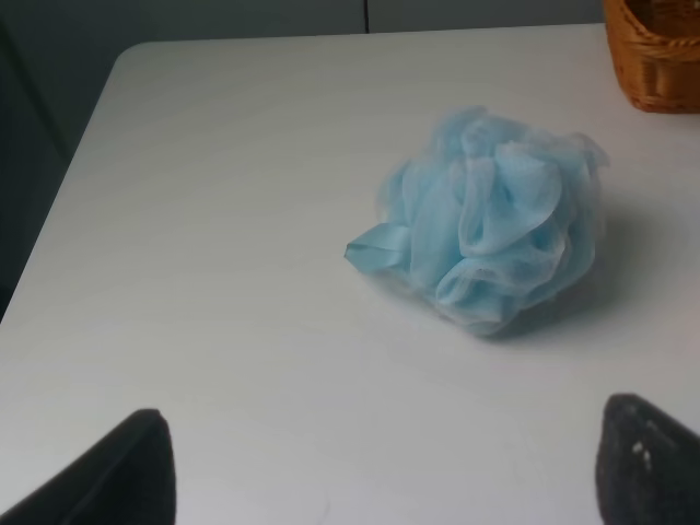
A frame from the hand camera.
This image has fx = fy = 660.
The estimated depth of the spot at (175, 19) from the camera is 697 mm.
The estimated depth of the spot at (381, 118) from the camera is 583 mm.
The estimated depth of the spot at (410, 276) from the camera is 415 mm.
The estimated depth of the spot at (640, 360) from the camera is 426 mm.
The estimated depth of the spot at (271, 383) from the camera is 425 mm.
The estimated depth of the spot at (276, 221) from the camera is 513 mm.
